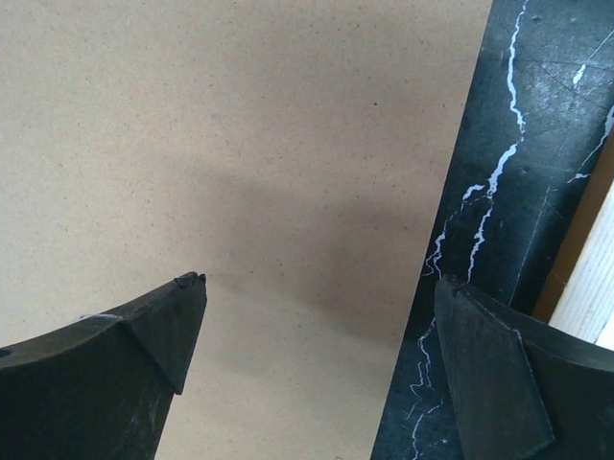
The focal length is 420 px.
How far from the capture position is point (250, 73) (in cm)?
15.2

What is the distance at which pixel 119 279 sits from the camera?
0.206 meters

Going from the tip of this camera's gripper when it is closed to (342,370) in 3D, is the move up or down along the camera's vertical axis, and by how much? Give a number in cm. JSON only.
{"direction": "down", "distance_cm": 4.0}

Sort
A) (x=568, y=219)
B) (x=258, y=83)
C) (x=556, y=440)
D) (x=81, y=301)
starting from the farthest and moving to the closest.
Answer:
(x=81, y=301) → (x=258, y=83) → (x=568, y=219) → (x=556, y=440)

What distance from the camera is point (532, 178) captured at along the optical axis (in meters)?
0.127

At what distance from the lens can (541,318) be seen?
13.4cm

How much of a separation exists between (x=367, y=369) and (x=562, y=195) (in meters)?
0.098

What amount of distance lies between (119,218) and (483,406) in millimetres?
167

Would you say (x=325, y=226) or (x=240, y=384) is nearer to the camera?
(x=325, y=226)

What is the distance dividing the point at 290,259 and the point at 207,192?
4.4cm

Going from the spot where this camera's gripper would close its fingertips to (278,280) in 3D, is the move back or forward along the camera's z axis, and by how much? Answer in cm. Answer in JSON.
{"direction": "forward", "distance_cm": 2.3}

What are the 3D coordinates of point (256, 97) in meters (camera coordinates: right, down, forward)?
(-0.018, -0.048, 0.154)

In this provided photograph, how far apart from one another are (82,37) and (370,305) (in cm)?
15.8

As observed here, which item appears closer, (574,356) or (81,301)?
(574,356)

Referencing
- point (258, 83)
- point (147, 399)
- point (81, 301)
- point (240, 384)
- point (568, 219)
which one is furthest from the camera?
point (81, 301)

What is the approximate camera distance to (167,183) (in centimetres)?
17.9

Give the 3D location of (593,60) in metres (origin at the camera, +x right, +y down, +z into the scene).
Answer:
(0.082, -0.048, 0.112)

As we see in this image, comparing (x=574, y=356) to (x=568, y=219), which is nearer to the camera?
(x=574, y=356)

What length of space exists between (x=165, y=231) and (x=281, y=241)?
0.183 feet

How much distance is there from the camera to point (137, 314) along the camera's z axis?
10.3cm

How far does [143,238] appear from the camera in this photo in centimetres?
19.3

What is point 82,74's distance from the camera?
7.06 inches

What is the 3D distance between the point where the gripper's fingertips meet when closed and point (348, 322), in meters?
0.027

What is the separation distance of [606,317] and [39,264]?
25.5 cm

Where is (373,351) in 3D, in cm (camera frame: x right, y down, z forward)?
(2.7, 4.9, 16.5)

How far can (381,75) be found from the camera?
135 mm

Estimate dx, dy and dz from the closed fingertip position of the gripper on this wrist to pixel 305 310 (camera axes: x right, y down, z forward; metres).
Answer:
(-0.004, 0.014, 0.023)
